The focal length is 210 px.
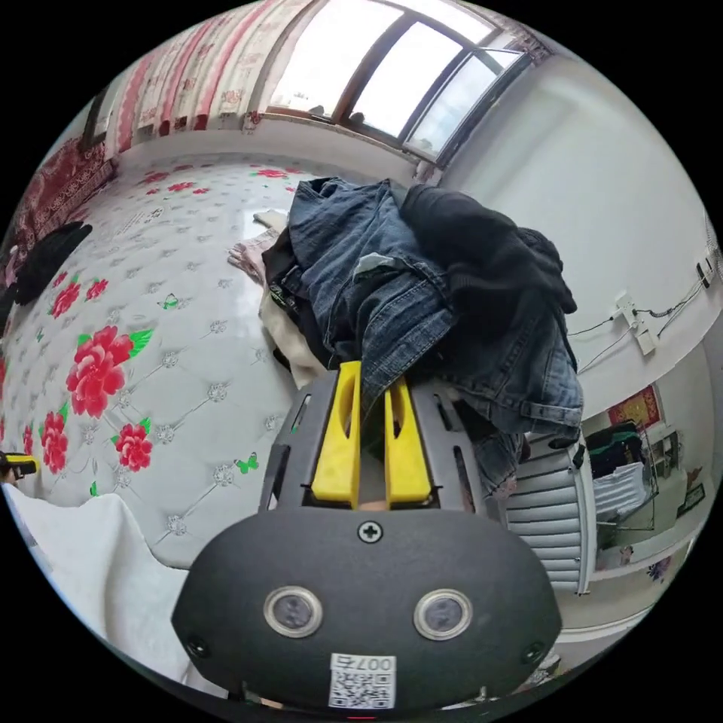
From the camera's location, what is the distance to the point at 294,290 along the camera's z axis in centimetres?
41.2

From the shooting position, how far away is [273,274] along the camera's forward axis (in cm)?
44.5

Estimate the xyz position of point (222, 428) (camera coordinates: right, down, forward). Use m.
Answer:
(-0.250, 0.110, 0.334)

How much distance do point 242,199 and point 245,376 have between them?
3.110 ft

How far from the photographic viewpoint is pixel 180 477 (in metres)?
0.26

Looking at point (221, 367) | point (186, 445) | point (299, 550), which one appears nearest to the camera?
point (299, 550)

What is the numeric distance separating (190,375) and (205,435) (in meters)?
0.13

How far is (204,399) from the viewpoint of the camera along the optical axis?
34.2cm

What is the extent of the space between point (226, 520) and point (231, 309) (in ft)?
1.49

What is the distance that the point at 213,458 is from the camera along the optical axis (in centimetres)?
30.3

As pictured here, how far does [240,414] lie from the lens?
36.2cm

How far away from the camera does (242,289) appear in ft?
1.63

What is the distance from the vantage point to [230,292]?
1.565 feet

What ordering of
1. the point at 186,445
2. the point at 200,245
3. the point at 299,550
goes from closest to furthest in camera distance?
the point at 299,550 < the point at 186,445 < the point at 200,245

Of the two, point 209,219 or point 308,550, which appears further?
point 209,219

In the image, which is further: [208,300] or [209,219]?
[209,219]

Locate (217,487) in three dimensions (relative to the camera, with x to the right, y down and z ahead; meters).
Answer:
(-0.242, 0.203, 0.282)

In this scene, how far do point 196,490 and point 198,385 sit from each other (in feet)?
0.65

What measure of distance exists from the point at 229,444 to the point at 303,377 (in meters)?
0.19

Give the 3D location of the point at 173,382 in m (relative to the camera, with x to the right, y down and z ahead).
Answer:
(-0.367, 0.027, 0.325)

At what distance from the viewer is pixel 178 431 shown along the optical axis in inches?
11.50

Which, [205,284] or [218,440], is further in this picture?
[205,284]

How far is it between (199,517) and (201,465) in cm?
9.2
